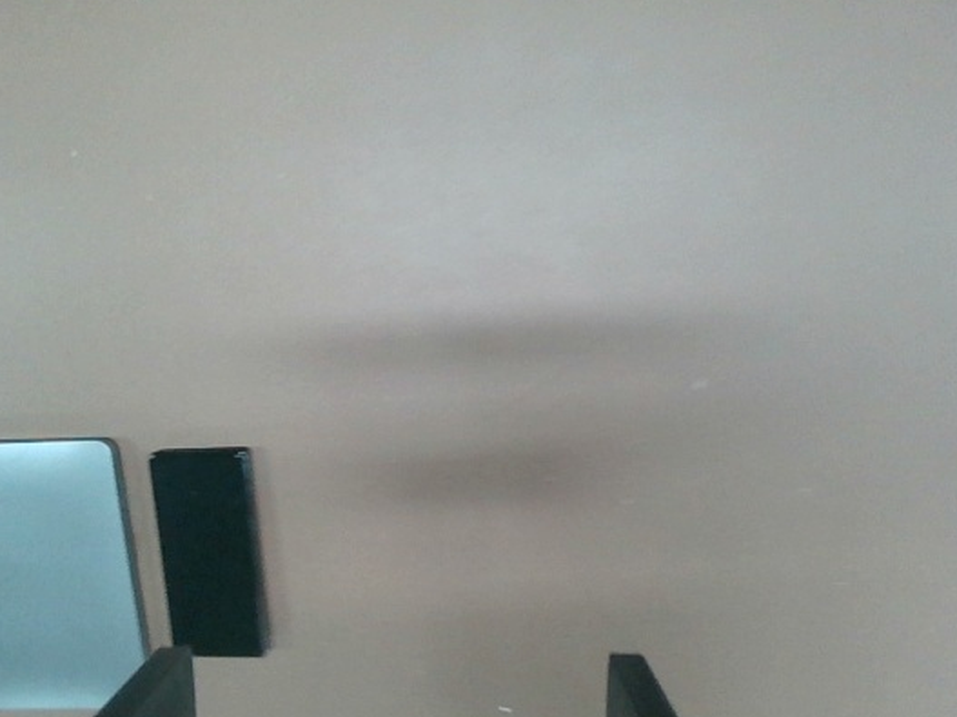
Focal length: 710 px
The black phone has a width of 2.9 inches.
